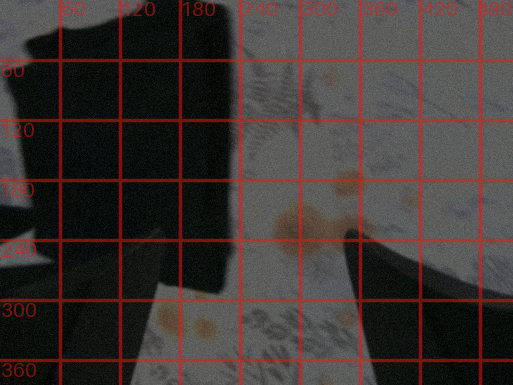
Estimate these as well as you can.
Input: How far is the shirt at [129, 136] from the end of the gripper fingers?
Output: 0.21 m
